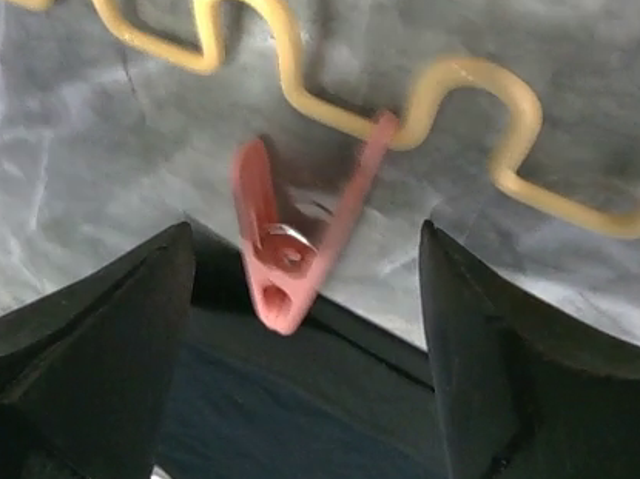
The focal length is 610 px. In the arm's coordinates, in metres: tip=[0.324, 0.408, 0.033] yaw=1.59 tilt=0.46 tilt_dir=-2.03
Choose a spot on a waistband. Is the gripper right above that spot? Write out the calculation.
Waistband: at (329, 415)
Spot straight below the gripper: (326, 205)
Error right in the image: about 0.002 m
Error up in the image: about -0.096 m
Image right, in the arm's axes = (cos(yaw), sin(yaw)) = (cos(1.59), sin(1.59)) = (-0.019, 1.000)
Image up, in the arm's axes = (-sin(yaw), cos(yaw)) = (-1.000, -0.019)
Move = error right * image right + error up * image up = 0.002 * (-0.019, 1.000) + (-0.096) * (-1.000, -0.019) = (0.096, 0.004) m
New position = tip + move = (0.324, 0.408) + (0.096, 0.004) = (0.420, 0.412) m
Length of the move = sqrt(0.096^2 + 0.004^2) = 0.096 m
Lined up (within 0.02 m)? 0.096 >= 0.02, so no
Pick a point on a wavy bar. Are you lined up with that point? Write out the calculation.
Wavy bar: at (215, 8)
Spot straight below the gripper: (326, 205)
Error right in the image: about -0.019 m
Error up in the image: about 0.056 m
Image right, in the arm's axes = (cos(yaw), sin(yaw)) = (cos(1.59), sin(1.59)) = (-0.019, 1.000)
Image up, in the arm's axes = (-sin(yaw), cos(yaw)) = (-1.000, -0.019)
Move = error right * image right + error up * image up = -0.019 * (-0.019, 1.000) + 0.056 * (-1.000, -0.019) = (-0.056, -0.020) m
New position = tip + move = (0.324, 0.408) + (-0.056, -0.020) = (0.268, 0.388) m
Length of the move = sqrt((-0.056)^2 + (-0.020)^2) = 0.059 m
Lined up (within 0.02 m)? 0.059 >= 0.02, so no
